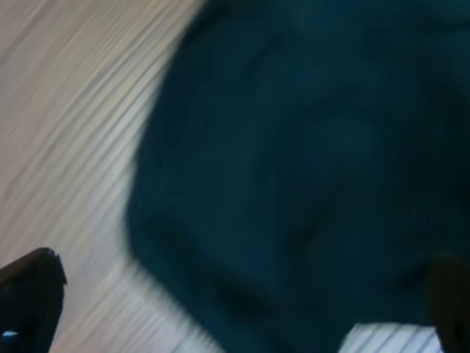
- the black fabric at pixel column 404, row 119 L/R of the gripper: right
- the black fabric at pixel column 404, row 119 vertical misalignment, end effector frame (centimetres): 4.7 down
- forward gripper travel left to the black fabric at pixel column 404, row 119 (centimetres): 18.9
